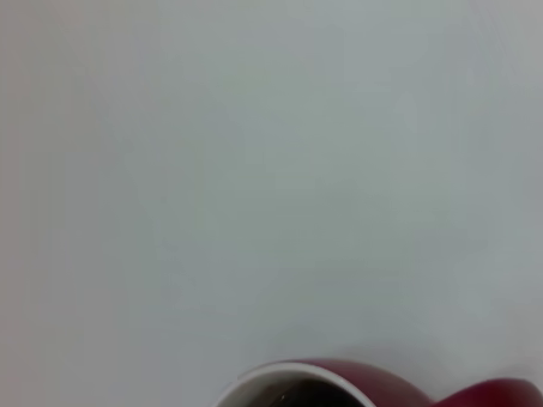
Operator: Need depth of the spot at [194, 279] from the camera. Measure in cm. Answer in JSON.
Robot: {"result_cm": 36.6}
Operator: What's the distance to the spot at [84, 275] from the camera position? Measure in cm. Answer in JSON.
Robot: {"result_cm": 39.4}
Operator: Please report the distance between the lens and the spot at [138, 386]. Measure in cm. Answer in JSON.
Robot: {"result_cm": 36.1}
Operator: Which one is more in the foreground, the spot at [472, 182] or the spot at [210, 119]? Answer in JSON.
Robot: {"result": "spot at [472, 182]"}
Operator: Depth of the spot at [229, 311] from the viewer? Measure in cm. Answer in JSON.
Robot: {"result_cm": 35.2}
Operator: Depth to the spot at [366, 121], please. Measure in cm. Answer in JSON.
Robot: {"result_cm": 35.4}
